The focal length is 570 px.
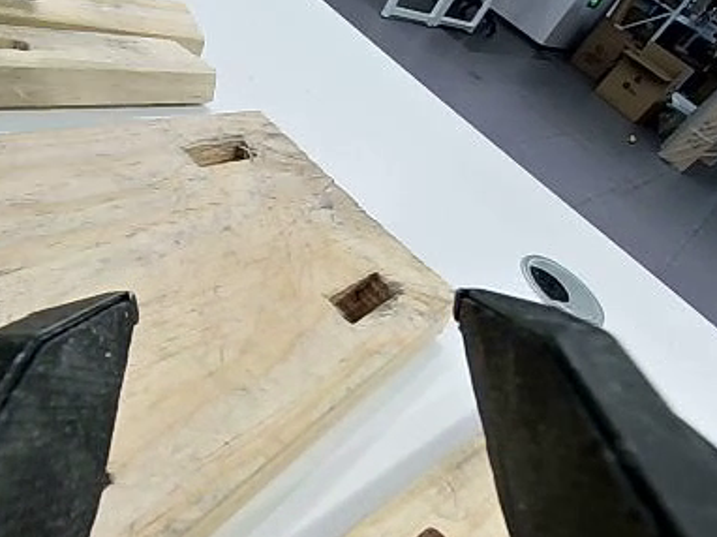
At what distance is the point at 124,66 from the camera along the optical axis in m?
0.254

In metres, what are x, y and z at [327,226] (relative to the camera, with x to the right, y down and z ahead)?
(-0.013, -0.018, 0.237)

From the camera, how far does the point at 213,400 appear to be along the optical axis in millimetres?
151

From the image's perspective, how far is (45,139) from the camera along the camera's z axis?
0.625 ft

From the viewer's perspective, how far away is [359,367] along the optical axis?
0.188 m

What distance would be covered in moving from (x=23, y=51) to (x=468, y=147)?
32.1 cm

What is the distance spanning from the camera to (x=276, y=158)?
25.6cm

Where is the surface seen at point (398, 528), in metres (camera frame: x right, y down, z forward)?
(0.011, 0.070, 0.154)

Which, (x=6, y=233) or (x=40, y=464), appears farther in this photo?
(x=6, y=233)

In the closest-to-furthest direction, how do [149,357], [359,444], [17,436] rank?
[17,436], [149,357], [359,444]

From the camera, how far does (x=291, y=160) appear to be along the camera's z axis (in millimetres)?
262

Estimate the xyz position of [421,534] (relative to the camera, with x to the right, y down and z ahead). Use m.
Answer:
(0.017, 0.072, 0.158)

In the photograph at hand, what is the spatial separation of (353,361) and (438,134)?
0.298 meters

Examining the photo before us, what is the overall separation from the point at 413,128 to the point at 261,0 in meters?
0.174

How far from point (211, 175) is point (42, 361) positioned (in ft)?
0.543

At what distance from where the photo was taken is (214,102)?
320 mm

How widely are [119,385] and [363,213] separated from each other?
0.180 metres

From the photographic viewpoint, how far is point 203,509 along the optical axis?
5.17 inches

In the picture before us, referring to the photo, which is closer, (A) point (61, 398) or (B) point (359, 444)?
(A) point (61, 398)

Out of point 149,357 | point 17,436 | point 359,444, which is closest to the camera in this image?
point 17,436

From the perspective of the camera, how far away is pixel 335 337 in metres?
0.192

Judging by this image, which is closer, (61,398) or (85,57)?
(61,398)
